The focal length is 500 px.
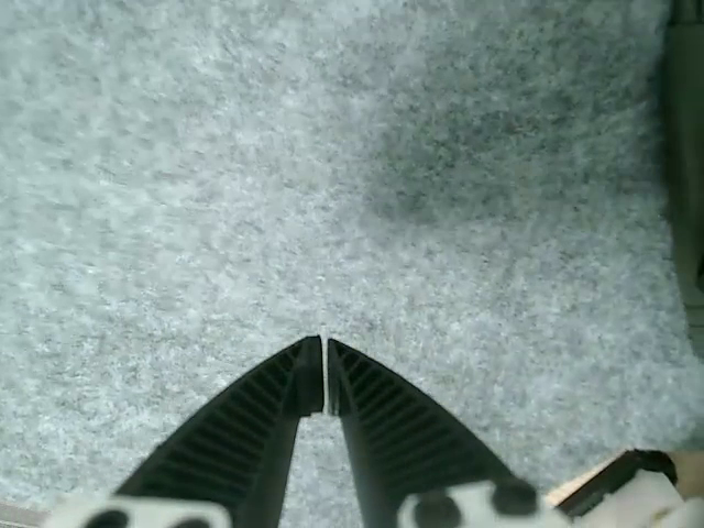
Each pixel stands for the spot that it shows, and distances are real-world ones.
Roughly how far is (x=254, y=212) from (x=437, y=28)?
2.76 inches

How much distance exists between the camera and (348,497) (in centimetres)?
18.5

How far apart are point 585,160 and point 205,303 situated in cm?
12.1

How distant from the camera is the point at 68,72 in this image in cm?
12.9

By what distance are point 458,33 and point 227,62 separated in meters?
0.059

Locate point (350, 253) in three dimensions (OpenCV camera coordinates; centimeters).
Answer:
(0.2, -0.2, 15.4)

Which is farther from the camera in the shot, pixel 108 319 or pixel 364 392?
pixel 108 319

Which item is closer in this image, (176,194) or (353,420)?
(353,420)

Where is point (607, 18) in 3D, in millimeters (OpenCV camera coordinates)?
(67, -61, 126)

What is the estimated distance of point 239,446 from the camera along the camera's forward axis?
92 millimetres

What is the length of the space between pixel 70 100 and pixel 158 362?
8.5cm

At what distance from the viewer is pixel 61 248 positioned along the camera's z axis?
0.496 ft

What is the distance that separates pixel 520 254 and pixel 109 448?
158 mm

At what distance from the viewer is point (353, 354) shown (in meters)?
0.125

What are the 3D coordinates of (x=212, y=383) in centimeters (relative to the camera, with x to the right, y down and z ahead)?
(-4.5, 4.3, 17.3)

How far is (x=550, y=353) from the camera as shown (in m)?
0.169

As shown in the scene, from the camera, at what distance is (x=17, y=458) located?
179mm

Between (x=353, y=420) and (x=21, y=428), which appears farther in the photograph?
(x=21, y=428)

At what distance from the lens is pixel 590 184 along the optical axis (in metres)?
0.143

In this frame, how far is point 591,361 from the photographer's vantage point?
0.171 m
